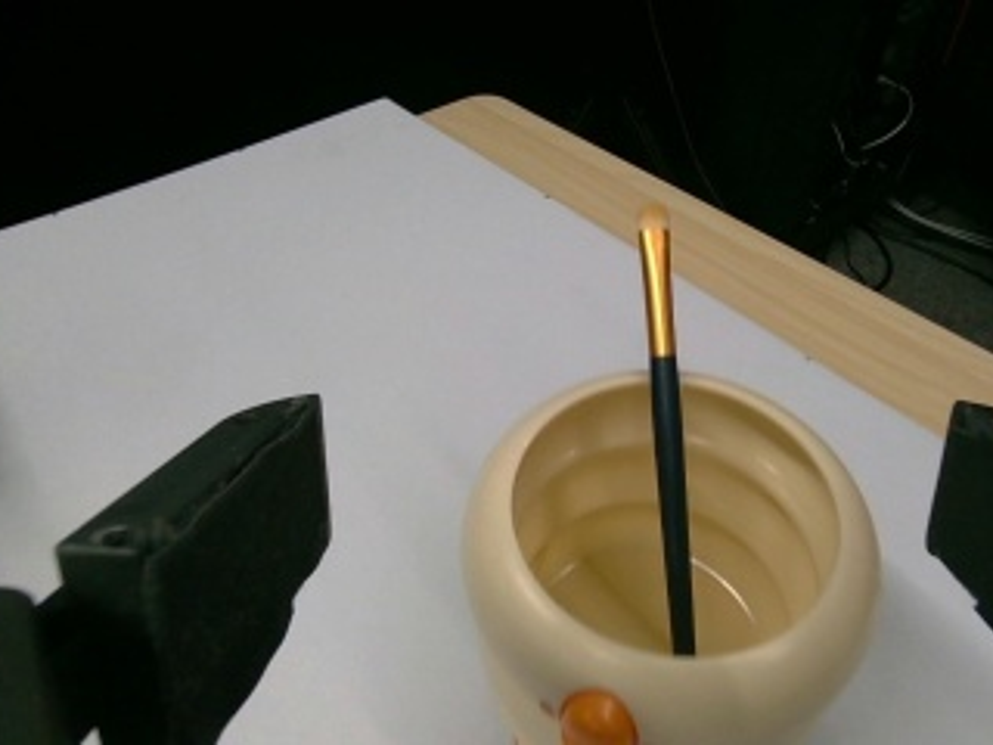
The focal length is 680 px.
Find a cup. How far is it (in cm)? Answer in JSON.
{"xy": [591, 681], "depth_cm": 13.8}
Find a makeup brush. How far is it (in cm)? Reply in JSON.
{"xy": [656, 234], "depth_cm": 17.7}
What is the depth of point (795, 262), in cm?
41.7
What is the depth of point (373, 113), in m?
0.522
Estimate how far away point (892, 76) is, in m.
1.360
